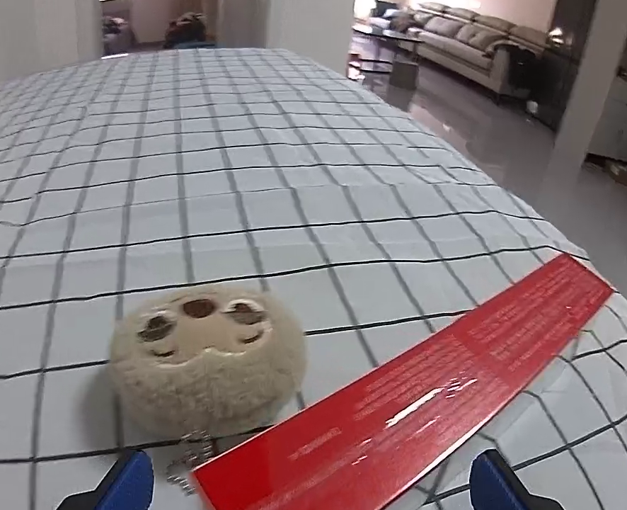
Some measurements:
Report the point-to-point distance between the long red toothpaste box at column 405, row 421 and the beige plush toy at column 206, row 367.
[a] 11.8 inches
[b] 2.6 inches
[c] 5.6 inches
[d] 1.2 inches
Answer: [b]
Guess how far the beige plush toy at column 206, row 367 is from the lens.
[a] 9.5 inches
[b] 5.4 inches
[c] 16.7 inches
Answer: [b]
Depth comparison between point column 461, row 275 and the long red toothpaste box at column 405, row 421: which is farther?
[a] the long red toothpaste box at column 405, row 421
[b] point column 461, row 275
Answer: [b]
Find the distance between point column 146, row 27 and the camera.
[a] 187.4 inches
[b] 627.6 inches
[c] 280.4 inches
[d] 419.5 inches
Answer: [a]
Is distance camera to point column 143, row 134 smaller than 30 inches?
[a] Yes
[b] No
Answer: [a]
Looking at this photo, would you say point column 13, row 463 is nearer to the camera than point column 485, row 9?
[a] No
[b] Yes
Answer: [b]
